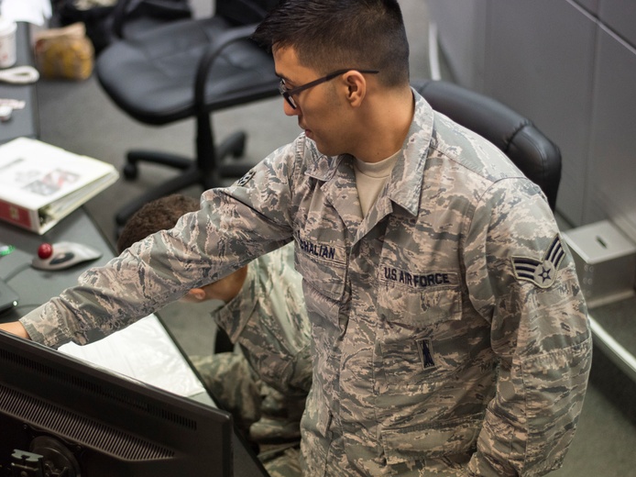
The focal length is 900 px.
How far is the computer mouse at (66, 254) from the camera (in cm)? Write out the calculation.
Edge pixels: (32, 259), (101, 254)
Physical span ≈ 16.9 cm
Apparent span = sqrt((101 - 32)^2 + (259 - 254)^2) = 69 px
Depth = focal length * physical span / apparent span = 900 * 16.9 / 69 = 220.4 cm
